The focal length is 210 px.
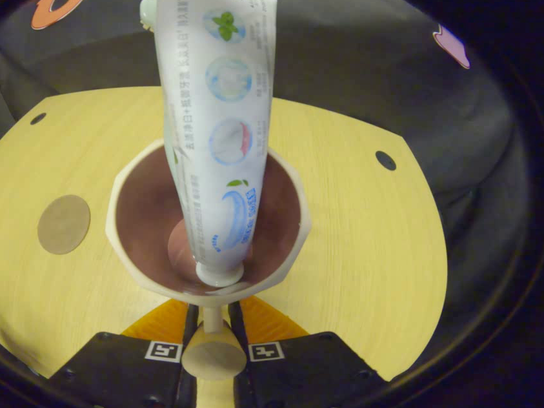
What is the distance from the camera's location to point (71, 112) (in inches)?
8.32

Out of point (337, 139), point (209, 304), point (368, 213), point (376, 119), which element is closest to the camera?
point (209, 304)

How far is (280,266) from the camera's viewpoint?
0.261 feet

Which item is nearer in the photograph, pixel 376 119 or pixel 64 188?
pixel 64 188

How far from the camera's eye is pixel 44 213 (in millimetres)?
127

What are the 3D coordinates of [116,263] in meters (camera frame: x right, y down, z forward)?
(-0.137, 0.065, 0.141)

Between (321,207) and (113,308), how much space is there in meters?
0.246

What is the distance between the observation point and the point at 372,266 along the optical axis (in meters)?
0.215

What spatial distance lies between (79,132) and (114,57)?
24.2cm

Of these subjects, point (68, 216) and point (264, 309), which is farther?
point (68, 216)

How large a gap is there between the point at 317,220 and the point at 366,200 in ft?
0.302

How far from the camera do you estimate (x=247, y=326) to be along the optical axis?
0.083m

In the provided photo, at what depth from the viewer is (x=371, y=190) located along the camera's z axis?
0.274 meters

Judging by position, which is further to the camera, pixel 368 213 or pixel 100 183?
pixel 368 213

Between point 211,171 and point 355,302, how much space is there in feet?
0.711

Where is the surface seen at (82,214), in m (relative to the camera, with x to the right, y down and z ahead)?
(-0.195, 0.015, 0.148)

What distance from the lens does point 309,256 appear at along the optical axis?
20.1cm

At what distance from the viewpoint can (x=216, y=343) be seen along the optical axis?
0.202 ft

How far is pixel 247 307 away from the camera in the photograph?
0.324 feet

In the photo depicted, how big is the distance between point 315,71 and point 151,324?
0.463m

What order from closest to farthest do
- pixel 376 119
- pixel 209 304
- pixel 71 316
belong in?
1. pixel 209 304
2. pixel 71 316
3. pixel 376 119

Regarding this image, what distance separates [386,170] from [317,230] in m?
0.202

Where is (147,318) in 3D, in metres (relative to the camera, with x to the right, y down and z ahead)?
(-0.056, 0.067, 0.073)
